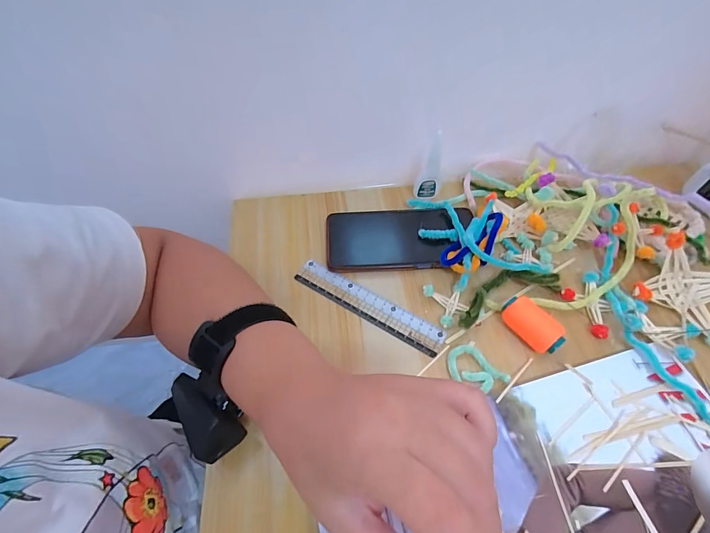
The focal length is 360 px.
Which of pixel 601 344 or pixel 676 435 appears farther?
pixel 601 344

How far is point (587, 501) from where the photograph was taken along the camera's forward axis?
25.3 centimetres

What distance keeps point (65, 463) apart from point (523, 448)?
0.297 meters

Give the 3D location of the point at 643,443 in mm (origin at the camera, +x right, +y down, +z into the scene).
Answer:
(220, 135, 272)

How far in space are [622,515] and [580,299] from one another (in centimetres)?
17.4

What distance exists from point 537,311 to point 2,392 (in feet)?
1.190

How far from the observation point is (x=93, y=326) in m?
0.243

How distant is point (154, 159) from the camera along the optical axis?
0.520m

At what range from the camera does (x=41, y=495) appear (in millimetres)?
169

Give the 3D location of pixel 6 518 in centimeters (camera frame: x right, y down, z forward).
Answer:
(-15.1, 10.9, 15.4)

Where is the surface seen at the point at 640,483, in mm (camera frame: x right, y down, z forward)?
(207, 157, 258)

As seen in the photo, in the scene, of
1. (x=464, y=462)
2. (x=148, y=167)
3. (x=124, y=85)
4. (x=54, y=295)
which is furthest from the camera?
(x=148, y=167)

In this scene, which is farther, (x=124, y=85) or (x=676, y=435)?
(x=124, y=85)

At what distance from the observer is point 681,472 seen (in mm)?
262

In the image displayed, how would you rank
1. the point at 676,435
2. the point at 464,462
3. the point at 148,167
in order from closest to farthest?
the point at 464,462
the point at 676,435
the point at 148,167

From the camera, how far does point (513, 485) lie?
257 millimetres

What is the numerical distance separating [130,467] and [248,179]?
434 millimetres

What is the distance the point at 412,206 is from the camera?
0.412 metres

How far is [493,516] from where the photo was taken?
0.142 metres

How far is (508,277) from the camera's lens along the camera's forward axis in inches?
14.12

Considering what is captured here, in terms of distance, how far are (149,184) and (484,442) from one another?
0.586 m

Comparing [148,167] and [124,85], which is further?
[148,167]

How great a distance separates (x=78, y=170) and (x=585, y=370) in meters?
0.679
